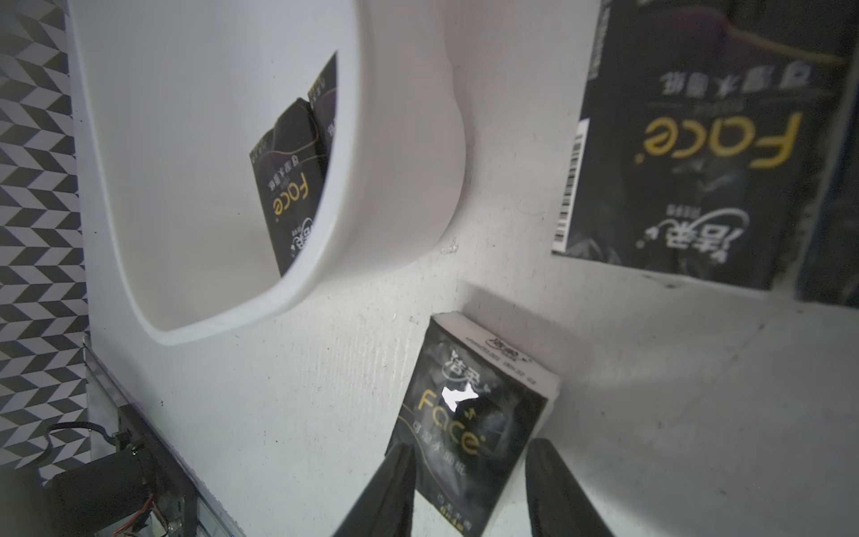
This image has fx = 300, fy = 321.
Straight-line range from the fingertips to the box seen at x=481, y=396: 2 centimetres.
